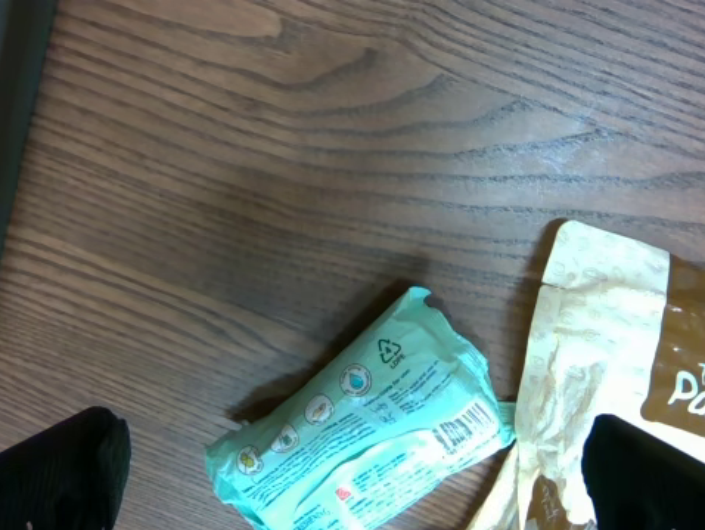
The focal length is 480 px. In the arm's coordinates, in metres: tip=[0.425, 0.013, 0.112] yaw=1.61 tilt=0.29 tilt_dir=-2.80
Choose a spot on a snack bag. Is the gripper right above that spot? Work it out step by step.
Snack bag: pixel (674, 349)
Where the gripper would land: (371, 296)
Gap right in the picture: about 0.111 m
Gap up in the picture: about -0.009 m
Picture right, in the arm's axes = (cos(yaw), sin(yaw)) = (cos(1.61), sin(1.61)) = (-0.039, 0.999)
Picture up, in the arm's axes = (-sin(yaw), cos(yaw)) = (-0.999, -0.039)
Move = gap right * picture right + gap up * picture up = 0.111 * (-0.039, 0.999) + (-0.009) * (-0.999, -0.039) = (0.005, 0.111) m
Target = tip + move = (0.425, 0.013) + (0.005, 0.111) = (0.430, 0.124) m
Distance to move = sqrt(0.005^2 + 0.111^2) = 0.111 m
Lined up (within 0.02 m)? 0.111 >= 0.02, so no
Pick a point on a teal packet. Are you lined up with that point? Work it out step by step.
Teal packet: pixel (396, 418)
Where the gripper would land: (371, 296)
Gap right in the picture: about 0.011 m
Gap up in the picture: about -0.044 m
Picture right, in the arm's axes = (cos(yaw), sin(yaw)) = (cos(1.61), sin(1.61)) = (-0.039, 0.999)
Picture up, in the arm's axes = (-sin(yaw), cos(yaw)) = (-0.999, -0.039)
Move = gap right * picture right + gap up * picture up = 0.011 * (-0.039, 0.999) + (-0.044) * (-0.999, -0.039) = (0.044, 0.013) m
Target = tip + move = (0.425, 0.013) + (0.044, 0.013) = (0.469, 0.026) m
Distance to move = sqrt(0.044^2 + 0.013^2) = 0.046 m
Lined up (within 0.02 m)? 0.046 >= 0.02, so no
